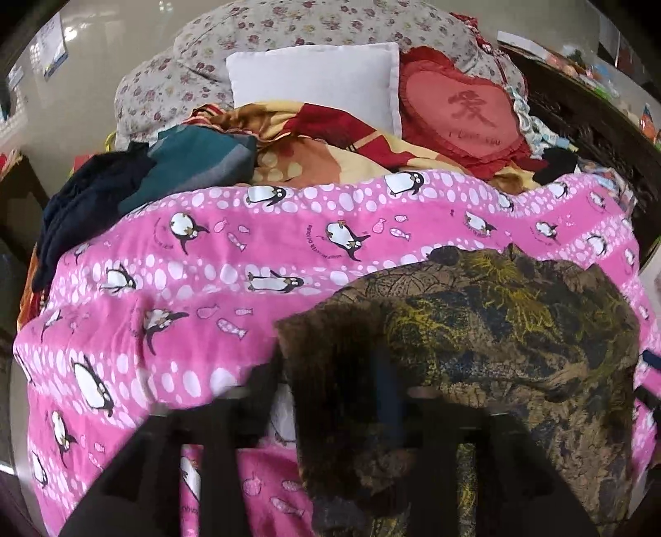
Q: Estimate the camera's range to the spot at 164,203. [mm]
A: Roughly 273 millimeters from the viewpoint.
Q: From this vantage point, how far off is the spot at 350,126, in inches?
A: The camera is 15.5 inches from the spot at 350,126.
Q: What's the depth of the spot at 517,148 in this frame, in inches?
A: It's about 17.7 inches away.
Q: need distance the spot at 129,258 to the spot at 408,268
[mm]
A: My estimate is 293 millimeters.
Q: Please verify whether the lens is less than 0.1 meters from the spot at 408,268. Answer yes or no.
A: no
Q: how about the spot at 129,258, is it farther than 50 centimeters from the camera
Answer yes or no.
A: no
